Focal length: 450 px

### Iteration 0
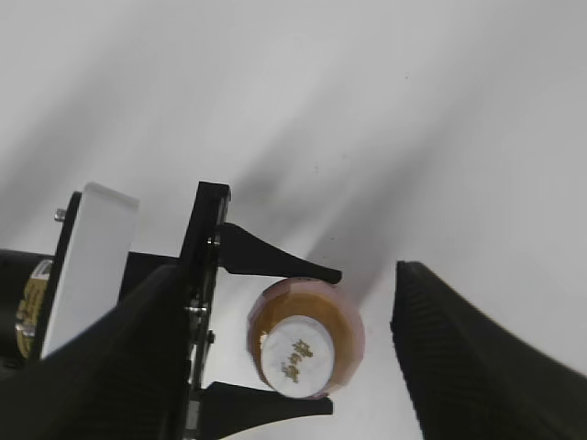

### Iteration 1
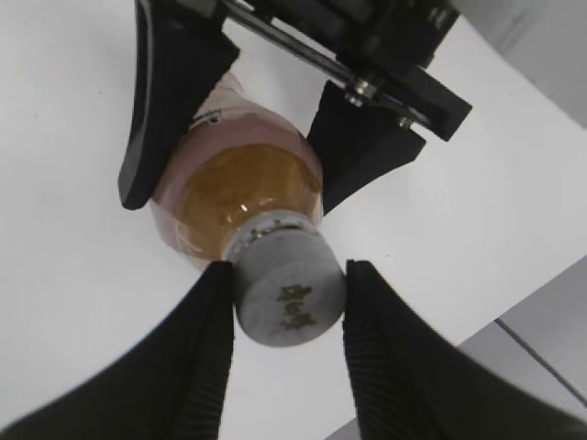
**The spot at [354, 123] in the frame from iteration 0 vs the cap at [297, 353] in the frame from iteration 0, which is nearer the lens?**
the cap at [297, 353] in the frame from iteration 0

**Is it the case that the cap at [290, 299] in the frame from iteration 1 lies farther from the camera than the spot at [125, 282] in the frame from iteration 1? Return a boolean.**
false

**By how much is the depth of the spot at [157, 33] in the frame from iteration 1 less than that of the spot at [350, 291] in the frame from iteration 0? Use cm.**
28.2 cm

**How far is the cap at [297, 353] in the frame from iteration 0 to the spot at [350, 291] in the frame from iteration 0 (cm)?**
approx. 22.5 cm

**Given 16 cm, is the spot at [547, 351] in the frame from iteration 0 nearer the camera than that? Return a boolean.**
false

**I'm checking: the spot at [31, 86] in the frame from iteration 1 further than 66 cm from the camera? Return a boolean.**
false

